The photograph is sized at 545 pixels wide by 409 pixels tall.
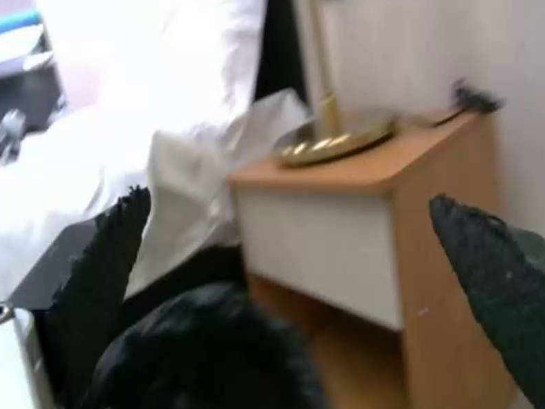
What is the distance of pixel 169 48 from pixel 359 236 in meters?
0.737

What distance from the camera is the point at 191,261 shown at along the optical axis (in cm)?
78.6

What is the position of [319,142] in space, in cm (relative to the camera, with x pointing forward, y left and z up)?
(55.9, -7.6, 7.7)

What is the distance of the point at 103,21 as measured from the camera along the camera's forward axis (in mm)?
1525

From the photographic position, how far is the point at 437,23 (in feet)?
2.328

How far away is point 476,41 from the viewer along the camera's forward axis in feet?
2.177

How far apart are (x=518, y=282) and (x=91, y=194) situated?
2.062 ft

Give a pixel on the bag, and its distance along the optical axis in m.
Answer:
(204,353), 0.389 m

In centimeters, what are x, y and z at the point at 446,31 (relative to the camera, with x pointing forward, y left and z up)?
(69.9, -35.4, 26.5)

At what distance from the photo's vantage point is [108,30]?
4.981ft

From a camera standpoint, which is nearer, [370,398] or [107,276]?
[107,276]

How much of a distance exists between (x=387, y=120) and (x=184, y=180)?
14.40 inches

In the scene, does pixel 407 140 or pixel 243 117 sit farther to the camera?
pixel 243 117

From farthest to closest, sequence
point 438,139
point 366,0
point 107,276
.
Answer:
1. point 366,0
2. point 438,139
3. point 107,276

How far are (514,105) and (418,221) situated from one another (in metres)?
0.354

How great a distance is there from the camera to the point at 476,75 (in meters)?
0.680

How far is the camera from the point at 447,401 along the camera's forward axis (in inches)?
20.58

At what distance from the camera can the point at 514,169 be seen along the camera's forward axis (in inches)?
26.47
